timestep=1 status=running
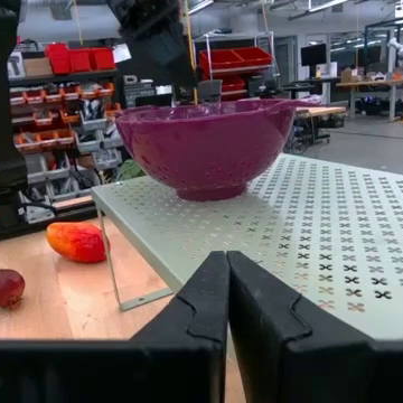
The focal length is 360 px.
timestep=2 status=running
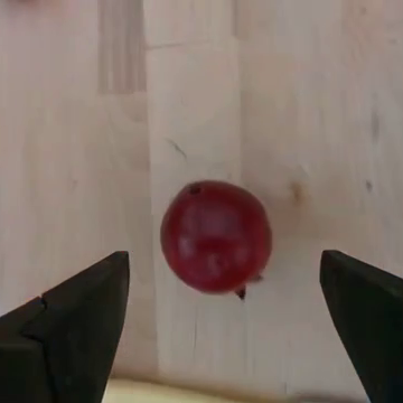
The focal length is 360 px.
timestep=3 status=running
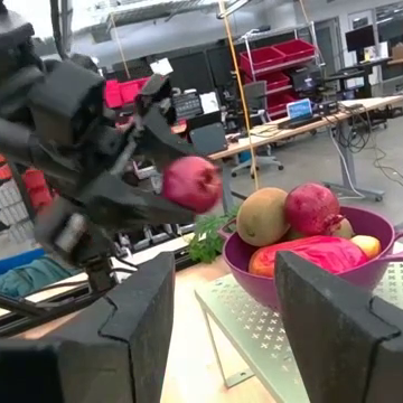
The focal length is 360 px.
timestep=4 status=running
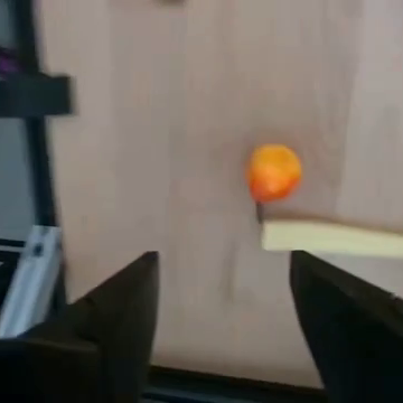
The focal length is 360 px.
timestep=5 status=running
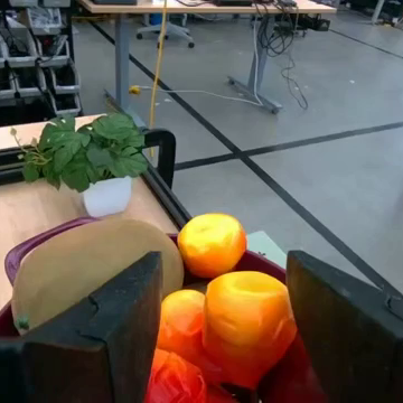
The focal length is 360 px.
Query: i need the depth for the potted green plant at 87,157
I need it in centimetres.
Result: approximately 43.1 cm
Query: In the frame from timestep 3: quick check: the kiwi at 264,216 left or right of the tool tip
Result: right
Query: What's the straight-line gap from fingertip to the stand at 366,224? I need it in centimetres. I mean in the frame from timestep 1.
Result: approximately 15.1 cm
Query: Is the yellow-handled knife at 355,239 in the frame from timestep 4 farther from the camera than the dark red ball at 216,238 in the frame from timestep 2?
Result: yes
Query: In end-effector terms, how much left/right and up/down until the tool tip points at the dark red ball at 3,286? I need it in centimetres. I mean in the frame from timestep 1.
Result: left 24.4 cm / down 20.0 cm
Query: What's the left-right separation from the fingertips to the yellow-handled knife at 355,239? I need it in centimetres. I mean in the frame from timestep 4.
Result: right 8.8 cm
